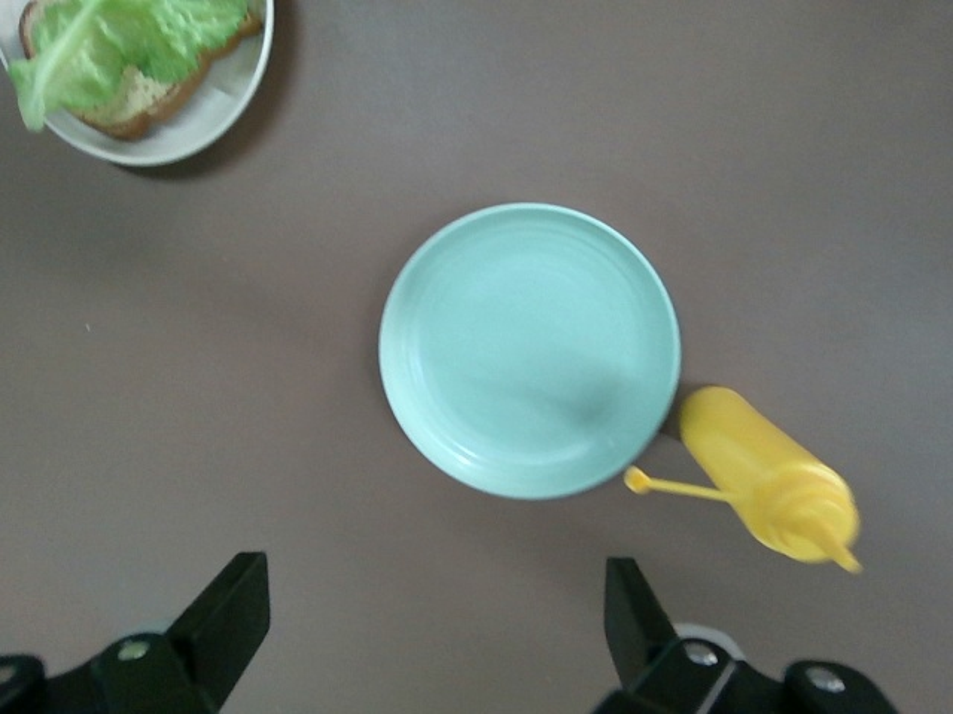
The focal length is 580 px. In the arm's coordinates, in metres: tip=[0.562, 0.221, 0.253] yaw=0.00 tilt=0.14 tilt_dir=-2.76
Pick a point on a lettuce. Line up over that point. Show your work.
Lettuce: pixel (87, 40)
Going straight down, the gripper lands at: (506, 385)
Offset right in the picture ≈ -0.254 m
Offset up in the picture ≈ 0.224 m
Picture right, in the arm's axes = (cos(yaw), sin(yaw)) = (cos(0.00), sin(0.00)) = (1.000, 0.000)
Picture up, in the arm's axes = (-sin(yaw), cos(yaw)) = (0.000, 1.000)
Move = offset right * picture right + offset up * picture up = -0.254 * (1.000, 0.000) + 0.224 * (0.000, 1.000) = (-0.254, 0.224) m
New position = tip + move = (0.562, 0.221) + (-0.254, 0.224) = (0.308, 0.445) m
Length of the move = sqrt((-0.254)^2 + 0.224^2) = 0.339 m
Lined up before moving (within 0.02 m)? 0.339 >= 0.02, so no
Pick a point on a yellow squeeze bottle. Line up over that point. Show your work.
Yellow squeeze bottle: pixel (792, 502)
Going straight down, the gripper lands at: (506, 385)
Offset right in the picture ≈ 0.140 m
Offset up in the picture ≈ -0.021 m
Picture right, in the arm's axes = (cos(yaw), sin(yaw)) = (cos(0.00), sin(0.00)) = (1.000, 0.000)
Picture up, in the arm's axes = (-sin(yaw), cos(yaw)) = (0.000, 1.000)
Move = offset right * picture right + offset up * picture up = 0.140 * (1.000, 0.000) + (-0.021) * (0.000, 1.000) = (0.140, -0.021) m
New position = tip + move = (0.562, 0.221) + (0.140, -0.021) = (0.702, 0.200) m
Length of the move = sqrt(0.140^2 + (-0.021)^2) = 0.142 m
Lined up before moving (within 0.02 m)? 0.142 >= 0.02, so no
